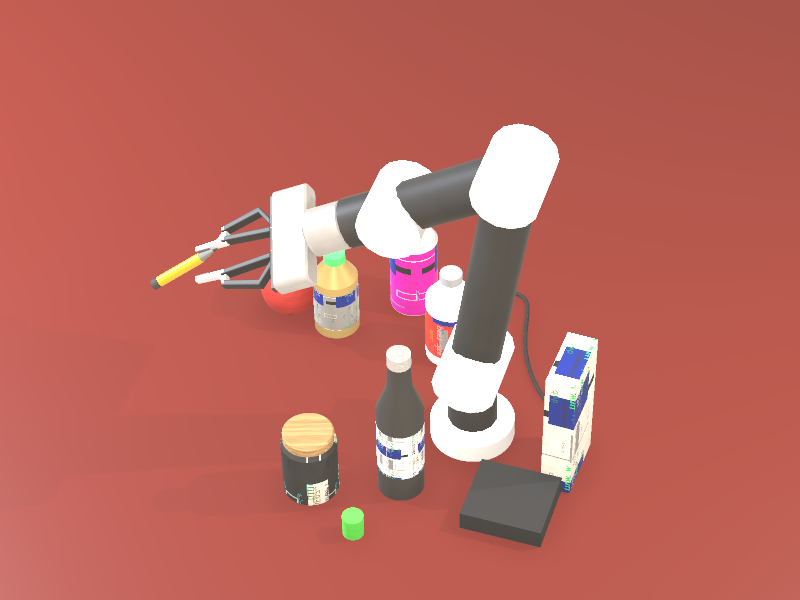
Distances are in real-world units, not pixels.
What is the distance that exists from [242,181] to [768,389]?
0.85m

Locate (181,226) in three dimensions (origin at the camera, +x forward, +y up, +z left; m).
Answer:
(2.957, 0.107, 0.318)

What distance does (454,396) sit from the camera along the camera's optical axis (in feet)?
8.35

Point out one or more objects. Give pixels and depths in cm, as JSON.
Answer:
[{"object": "box", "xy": [510, 502], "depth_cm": 252.2}, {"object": "bottle", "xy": [336, 297], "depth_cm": 272.9}]

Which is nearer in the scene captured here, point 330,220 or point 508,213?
point 508,213

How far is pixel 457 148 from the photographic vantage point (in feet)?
10.11

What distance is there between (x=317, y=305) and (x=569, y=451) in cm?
44.0

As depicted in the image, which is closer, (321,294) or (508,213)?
(508,213)

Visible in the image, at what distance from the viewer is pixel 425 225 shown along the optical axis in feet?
8.01

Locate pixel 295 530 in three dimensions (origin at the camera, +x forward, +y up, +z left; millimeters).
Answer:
(2531, -287, 130)

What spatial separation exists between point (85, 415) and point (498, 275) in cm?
62.6

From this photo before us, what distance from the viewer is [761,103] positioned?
3.15 metres

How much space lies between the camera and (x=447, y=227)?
2947mm

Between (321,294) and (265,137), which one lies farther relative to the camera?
(265,137)

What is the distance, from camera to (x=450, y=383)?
8.307 ft

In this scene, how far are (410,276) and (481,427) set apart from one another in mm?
266

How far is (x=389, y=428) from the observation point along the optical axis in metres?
2.48

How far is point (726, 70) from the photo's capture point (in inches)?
126.57
